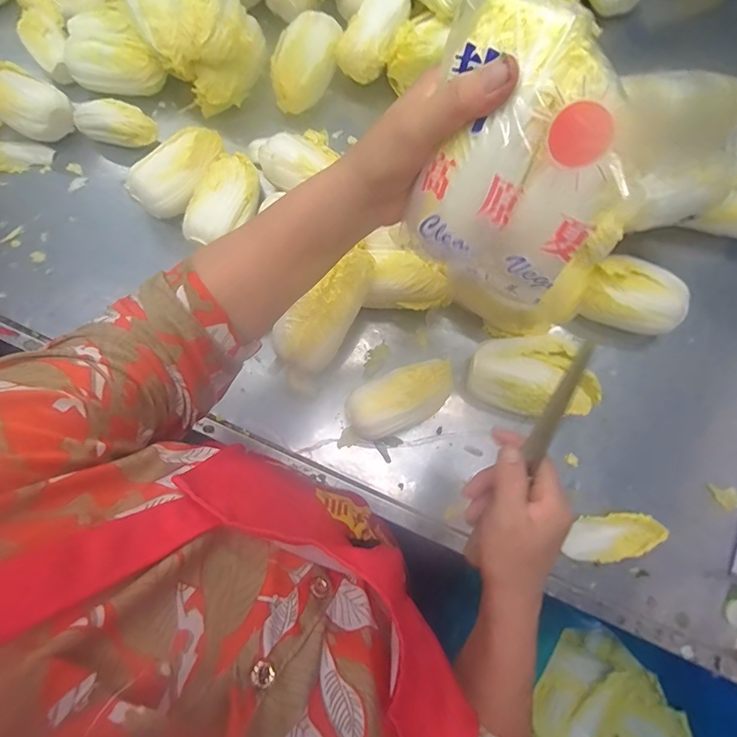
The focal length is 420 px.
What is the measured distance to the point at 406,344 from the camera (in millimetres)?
561

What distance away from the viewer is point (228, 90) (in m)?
0.608

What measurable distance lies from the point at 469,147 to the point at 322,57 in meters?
0.503

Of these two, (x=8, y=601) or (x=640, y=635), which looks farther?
(x=640, y=635)

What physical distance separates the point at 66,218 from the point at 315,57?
1.367ft

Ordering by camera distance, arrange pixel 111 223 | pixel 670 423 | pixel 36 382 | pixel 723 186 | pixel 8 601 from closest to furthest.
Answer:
pixel 8 601 < pixel 36 382 < pixel 723 186 < pixel 670 423 < pixel 111 223

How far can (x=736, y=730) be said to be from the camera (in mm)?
546

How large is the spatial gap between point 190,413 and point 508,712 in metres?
0.307

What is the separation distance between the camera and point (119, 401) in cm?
24.7

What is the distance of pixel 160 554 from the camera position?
7.74 inches

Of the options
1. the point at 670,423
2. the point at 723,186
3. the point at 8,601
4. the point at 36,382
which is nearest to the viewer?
the point at 8,601

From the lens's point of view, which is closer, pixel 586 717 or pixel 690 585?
pixel 690 585

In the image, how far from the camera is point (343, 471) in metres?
0.520

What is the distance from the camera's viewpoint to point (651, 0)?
0.695 meters

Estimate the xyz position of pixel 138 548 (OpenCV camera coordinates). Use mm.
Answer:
(-104, 81, 192)

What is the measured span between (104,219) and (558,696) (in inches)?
36.27

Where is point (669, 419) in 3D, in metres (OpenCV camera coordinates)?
(0.385, 0.065, 0.543)

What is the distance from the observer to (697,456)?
531mm

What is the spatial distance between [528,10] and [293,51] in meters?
0.510

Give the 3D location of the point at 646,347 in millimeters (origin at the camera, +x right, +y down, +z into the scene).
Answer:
(371, -29, 567)

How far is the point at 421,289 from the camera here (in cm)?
50.7

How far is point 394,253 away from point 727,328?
0.465 metres

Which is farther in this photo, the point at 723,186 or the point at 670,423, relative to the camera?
the point at 670,423
